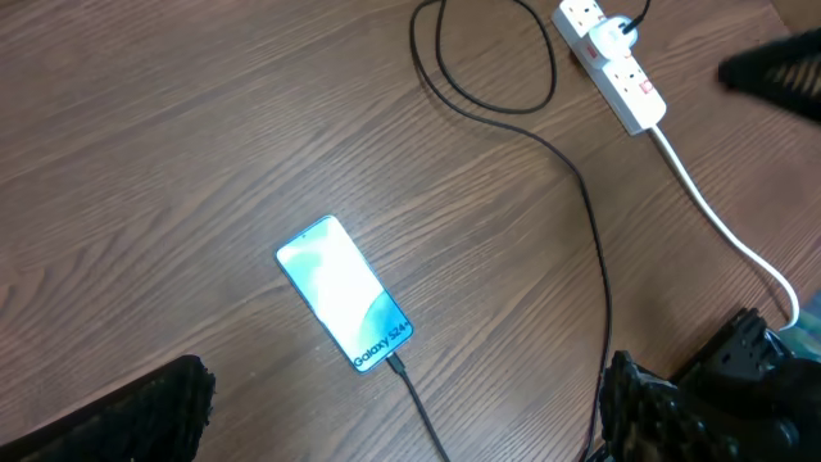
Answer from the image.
In photo terms, if a rope tied to the socket strip is pulled rightwards, does the socket strip move away from the centre or toward the centre?
Answer:
away from the centre
Which way would a fan aimed from the phone at the socket strip push the air, right or left as seen by the camera?
Answer:
right
